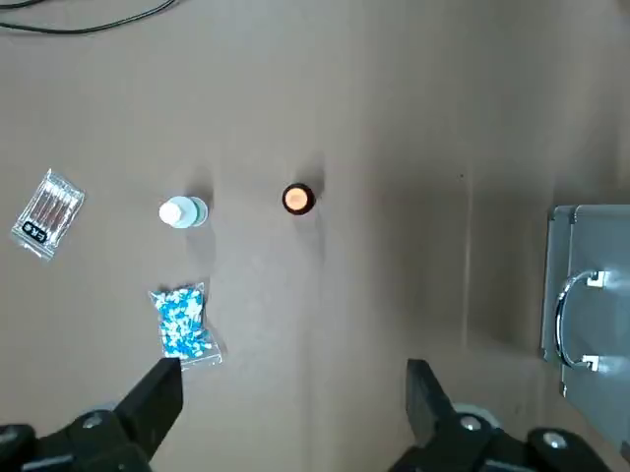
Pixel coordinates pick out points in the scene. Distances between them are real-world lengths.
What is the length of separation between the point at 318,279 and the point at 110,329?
0.356m

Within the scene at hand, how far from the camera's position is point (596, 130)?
0.582m

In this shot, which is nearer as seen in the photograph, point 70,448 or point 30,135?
point 70,448

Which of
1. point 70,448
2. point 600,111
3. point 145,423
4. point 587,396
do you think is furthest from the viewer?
point 600,111

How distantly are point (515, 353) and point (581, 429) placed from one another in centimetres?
17.0

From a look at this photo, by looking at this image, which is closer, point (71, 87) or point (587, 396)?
point (587, 396)

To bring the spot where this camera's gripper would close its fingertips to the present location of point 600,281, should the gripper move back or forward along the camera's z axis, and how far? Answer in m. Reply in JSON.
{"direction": "forward", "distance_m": 0.262}

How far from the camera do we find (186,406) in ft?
2.100

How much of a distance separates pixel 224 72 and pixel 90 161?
0.259 m

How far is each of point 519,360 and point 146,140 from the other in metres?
0.697

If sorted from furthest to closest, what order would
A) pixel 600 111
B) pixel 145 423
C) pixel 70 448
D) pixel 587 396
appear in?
pixel 600 111
pixel 587 396
pixel 145 423
pixel 70 448

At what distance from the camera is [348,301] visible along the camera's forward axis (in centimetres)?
61.6

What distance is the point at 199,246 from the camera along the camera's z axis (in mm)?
614

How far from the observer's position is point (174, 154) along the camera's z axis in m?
0.602

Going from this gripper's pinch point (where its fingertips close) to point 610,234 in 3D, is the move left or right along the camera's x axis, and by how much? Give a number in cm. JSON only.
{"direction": "right", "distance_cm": 34.6}

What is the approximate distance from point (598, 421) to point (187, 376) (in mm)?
572

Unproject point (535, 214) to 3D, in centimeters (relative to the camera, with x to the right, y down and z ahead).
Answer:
(34.3, -4.2, 59.6)

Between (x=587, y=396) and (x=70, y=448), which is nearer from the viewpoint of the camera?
(x=70, y=448)

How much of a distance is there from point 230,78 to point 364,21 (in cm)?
22.2

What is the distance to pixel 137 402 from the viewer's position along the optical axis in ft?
0.355

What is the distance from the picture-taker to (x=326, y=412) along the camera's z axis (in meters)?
0.634

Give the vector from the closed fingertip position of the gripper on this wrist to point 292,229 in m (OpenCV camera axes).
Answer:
(-0.030, -0.070, 0.452)

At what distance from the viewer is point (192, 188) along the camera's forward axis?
0.606 meters

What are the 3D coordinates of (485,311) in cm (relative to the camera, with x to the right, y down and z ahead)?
(27.2, 11.2, 61.2)

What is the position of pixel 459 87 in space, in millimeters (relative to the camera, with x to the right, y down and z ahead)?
(218, -237, 581)

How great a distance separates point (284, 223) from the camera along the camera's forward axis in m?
0.607

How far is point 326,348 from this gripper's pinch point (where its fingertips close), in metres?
0.485
